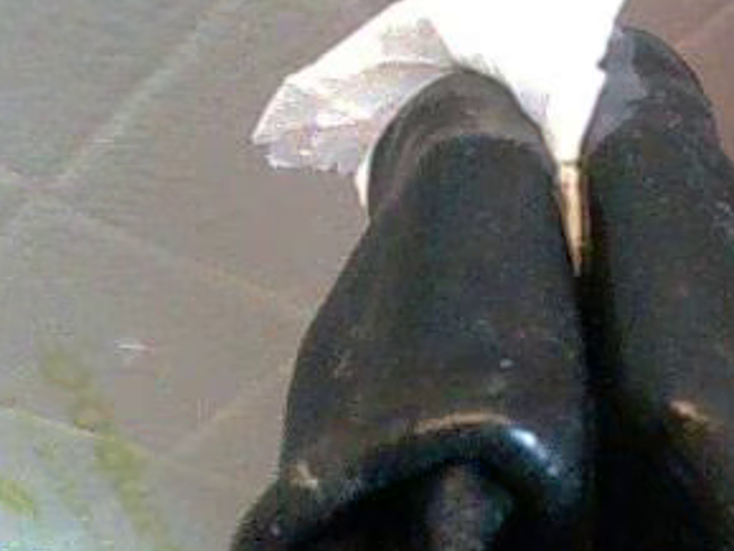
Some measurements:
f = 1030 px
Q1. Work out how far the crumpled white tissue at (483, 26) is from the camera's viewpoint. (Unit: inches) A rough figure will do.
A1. 3 inches

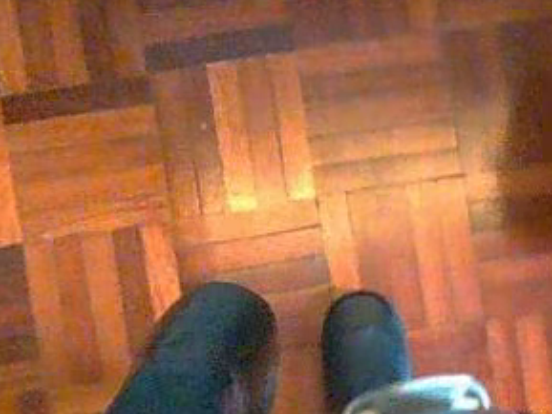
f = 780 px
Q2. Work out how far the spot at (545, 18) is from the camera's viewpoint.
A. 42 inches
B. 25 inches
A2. B

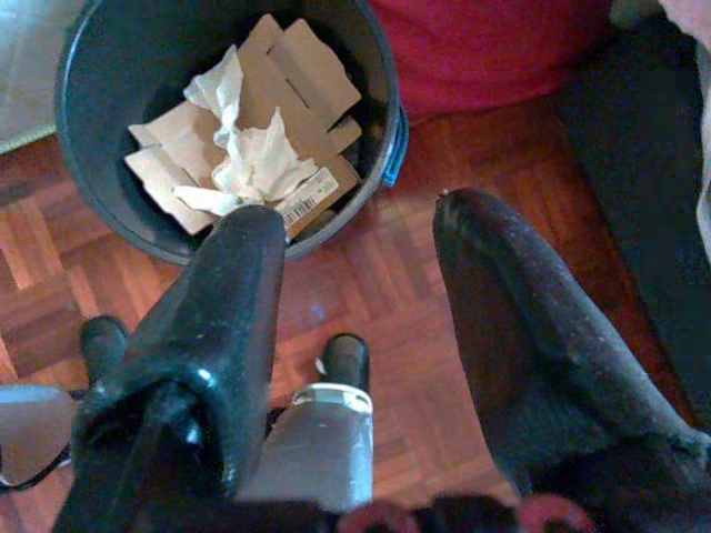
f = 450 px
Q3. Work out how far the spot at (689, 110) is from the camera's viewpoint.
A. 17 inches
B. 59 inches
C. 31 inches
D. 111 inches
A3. A

